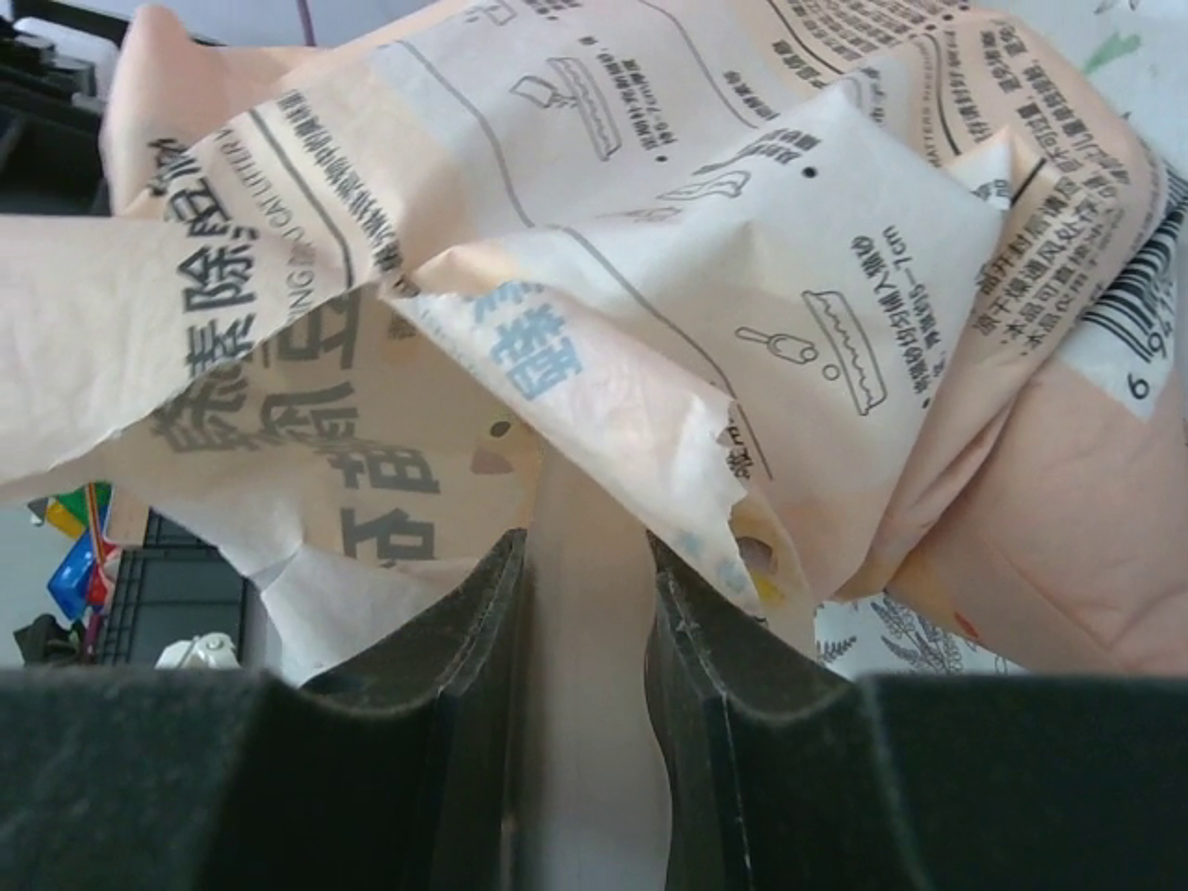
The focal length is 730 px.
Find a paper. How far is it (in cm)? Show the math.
Location: (698, 245)
Opposite edges: (12, 317), (1069, 329)
Size in the image = sqrt((1069 - 12)^2 + (329 - 317)^2) = 1057 px
Actual size: about 19.0 cm
Depth = focal length * actual size / size in the image = 730 * 19.0 / 1057 = 13.1 cm
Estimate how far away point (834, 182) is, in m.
0.128
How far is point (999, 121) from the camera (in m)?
0.147
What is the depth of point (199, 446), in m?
0.132
